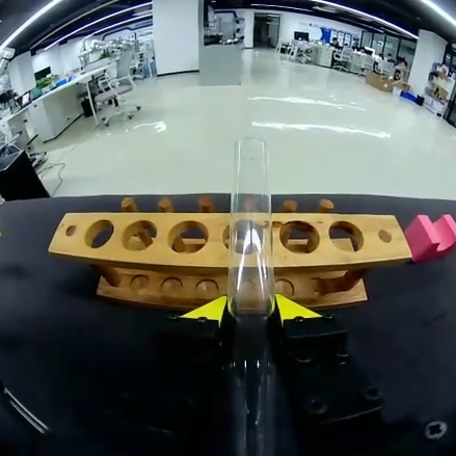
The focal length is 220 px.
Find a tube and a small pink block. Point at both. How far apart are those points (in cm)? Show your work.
Tube: at (251, 303), depth ~ 9.6 cm
Small pink block: at (431, 240), depth ~ 17.9 cm
Gap in the image plane ~ 18.9 cm
Depth gap = 17.9 - 9.6 = 8.3 cm
Distance = sqrt(gap in the image plane**2 + depth gap**2) = sqrt(18.9**2 + 8.3**2) = 20.6 cm
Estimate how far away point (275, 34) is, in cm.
462.6
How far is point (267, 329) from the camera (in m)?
0.092
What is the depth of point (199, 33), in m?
3.134
